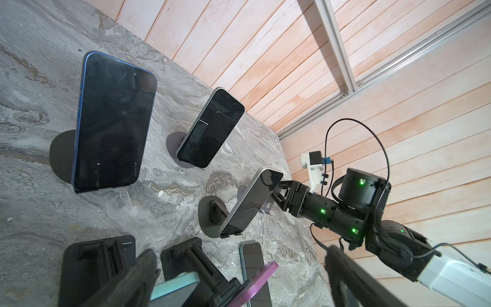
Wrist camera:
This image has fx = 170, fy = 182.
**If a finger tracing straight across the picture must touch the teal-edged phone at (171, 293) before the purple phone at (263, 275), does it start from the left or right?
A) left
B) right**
A)

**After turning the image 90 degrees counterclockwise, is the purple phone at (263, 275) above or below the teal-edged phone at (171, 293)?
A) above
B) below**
A)

